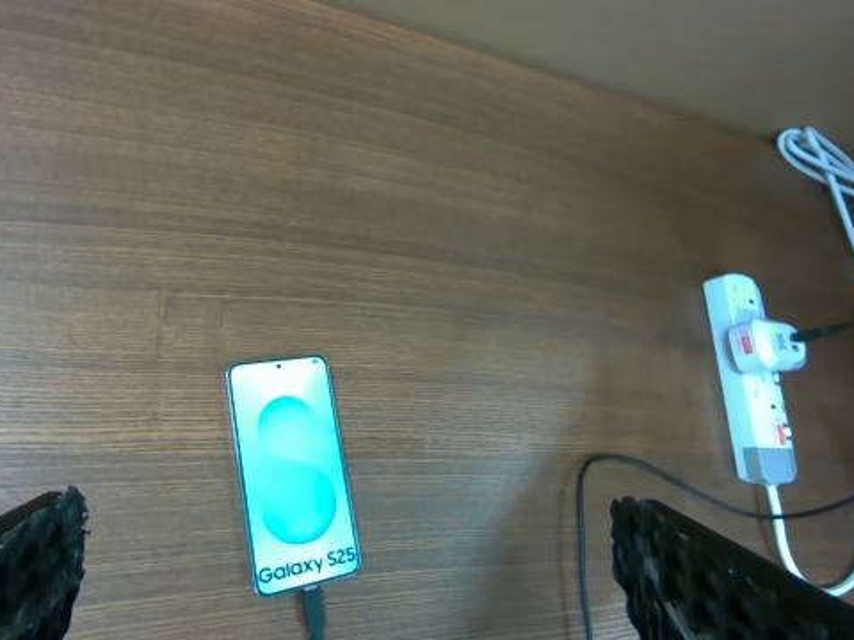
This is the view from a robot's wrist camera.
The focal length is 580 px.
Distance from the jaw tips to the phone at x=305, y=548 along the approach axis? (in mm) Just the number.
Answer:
192
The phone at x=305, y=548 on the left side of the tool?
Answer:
Yes
